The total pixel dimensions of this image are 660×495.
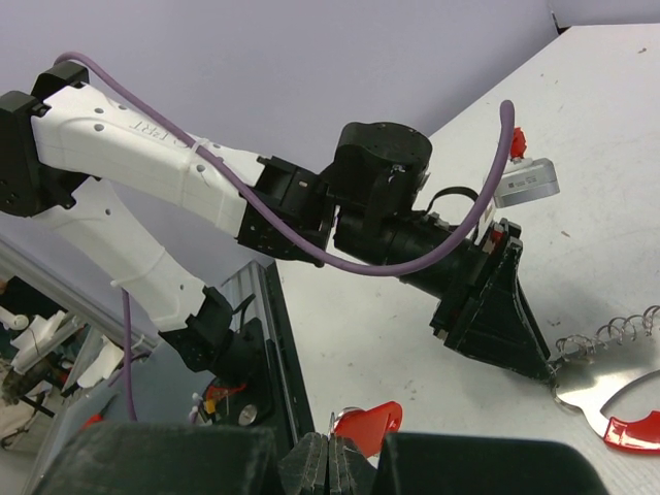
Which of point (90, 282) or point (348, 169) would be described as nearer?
point (348, 169)

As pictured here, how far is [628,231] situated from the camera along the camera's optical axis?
0.370 m

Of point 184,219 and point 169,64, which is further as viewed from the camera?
point 184,219

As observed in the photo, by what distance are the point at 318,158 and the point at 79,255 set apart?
41.8cm

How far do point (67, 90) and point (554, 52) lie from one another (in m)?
0.686

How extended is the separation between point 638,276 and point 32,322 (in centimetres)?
123.9

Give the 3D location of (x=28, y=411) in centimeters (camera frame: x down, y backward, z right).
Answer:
(63.4, -153.1, -114.4)

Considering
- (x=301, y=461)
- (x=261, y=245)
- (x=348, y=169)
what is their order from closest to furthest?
(x=301, y=461) → (x=348, y=169) → (x=261, y=245)

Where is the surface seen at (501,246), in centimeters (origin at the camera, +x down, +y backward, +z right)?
(0.1, -28.1, 12.0)

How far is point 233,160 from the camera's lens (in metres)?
0.316

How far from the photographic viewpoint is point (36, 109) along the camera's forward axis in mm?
297

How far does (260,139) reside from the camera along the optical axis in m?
0.668

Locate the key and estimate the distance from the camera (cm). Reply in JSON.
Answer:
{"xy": [369, 423], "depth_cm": 38.6}

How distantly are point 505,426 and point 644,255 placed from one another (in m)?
0.191

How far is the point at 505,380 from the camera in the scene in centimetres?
35.1

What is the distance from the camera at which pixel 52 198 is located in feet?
1.143

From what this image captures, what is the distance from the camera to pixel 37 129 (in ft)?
0.996

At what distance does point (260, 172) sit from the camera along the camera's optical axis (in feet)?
1.030
